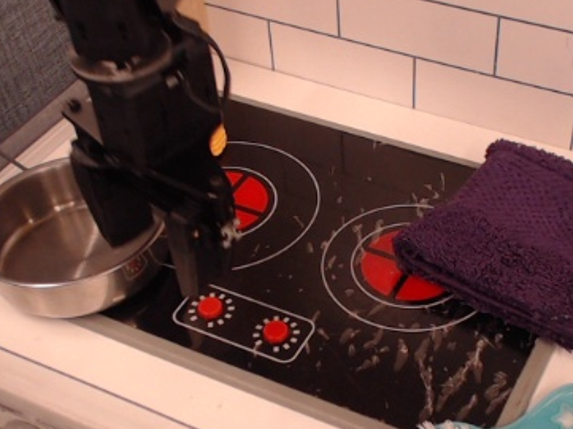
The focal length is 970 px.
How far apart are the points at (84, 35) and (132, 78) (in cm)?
2.3
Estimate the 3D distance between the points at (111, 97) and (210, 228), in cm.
6.5
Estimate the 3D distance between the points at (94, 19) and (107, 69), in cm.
1.9
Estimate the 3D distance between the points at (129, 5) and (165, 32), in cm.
3.8
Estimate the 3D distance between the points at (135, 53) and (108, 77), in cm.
1.4
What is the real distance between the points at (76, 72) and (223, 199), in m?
0.074
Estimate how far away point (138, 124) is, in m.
0.388
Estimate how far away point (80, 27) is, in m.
0.364
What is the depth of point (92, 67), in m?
0.371
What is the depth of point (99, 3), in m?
0.356
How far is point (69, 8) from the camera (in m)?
0.359
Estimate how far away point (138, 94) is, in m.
0.381
